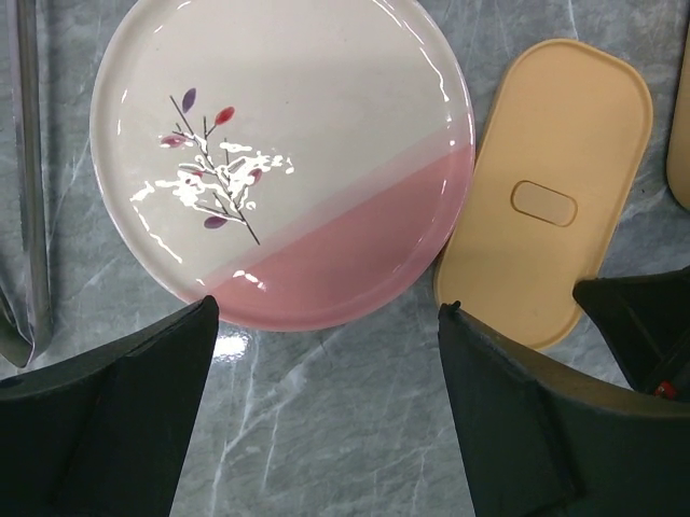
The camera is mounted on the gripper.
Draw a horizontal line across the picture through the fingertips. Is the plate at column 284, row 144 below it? No.
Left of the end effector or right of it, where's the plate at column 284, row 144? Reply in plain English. To center on the plate, the arm must translate left.
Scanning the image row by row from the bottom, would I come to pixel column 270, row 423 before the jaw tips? Yes.
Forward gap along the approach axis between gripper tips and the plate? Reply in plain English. The axial distance from the jaws to the plate is 12.1 centimetres.
